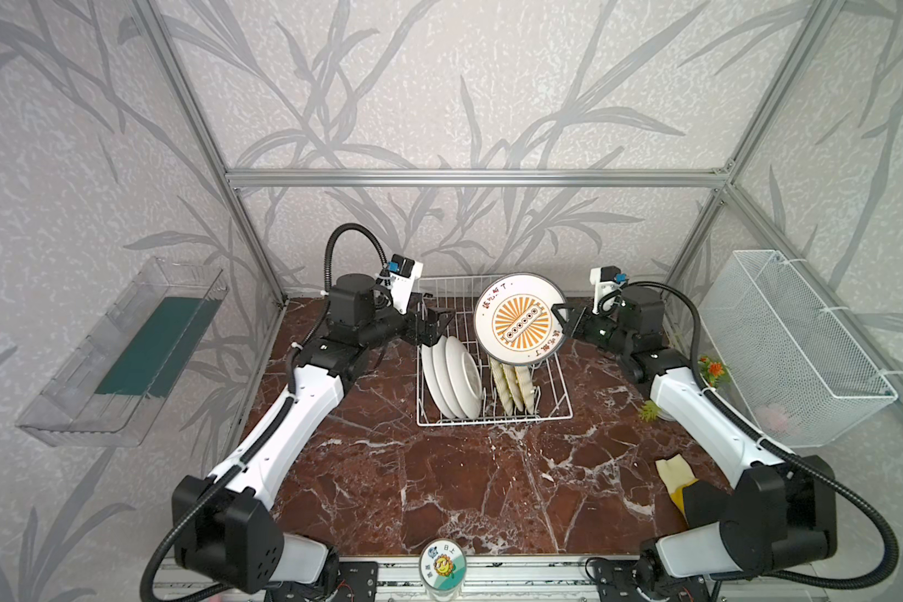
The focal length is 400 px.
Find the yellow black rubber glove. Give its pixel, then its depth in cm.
(685, 488), 85.0 cm
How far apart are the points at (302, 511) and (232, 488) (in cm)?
48.3
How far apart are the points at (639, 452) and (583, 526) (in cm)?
22.6
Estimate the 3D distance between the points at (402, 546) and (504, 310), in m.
0.520
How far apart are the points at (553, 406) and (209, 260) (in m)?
0.868
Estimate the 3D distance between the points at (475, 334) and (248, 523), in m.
0.548
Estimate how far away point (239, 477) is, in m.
0.428
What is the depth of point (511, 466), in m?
0.903
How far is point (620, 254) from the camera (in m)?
1.179
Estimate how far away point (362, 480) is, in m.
0.881
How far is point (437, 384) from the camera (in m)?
0.851
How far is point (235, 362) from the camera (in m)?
1.045
